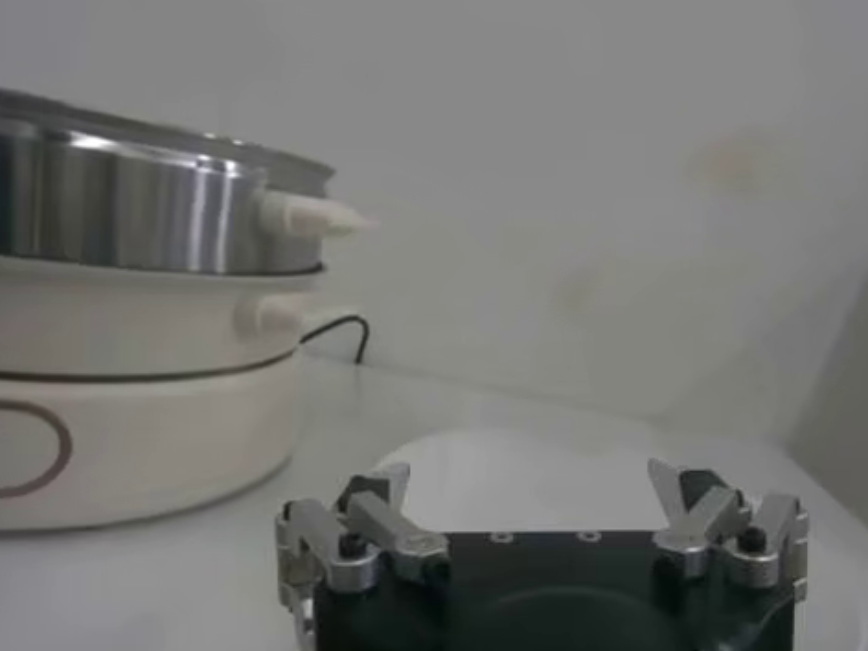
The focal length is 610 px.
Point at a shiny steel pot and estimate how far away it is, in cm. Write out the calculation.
Pixel: (46, 181)
Edge pixels: (104, 265), (121, 119)
Span in the image = sqrt((121 - 104)^2 + (265 - 119)^2) = 147 px
Actual span ≈ 7.2 cm
Distance = focal length * actual span / span in the image = 610 * 7.2 / 147 = 29.9 cm
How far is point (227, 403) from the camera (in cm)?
35.9
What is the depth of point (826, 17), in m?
0.691
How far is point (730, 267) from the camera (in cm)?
73.4
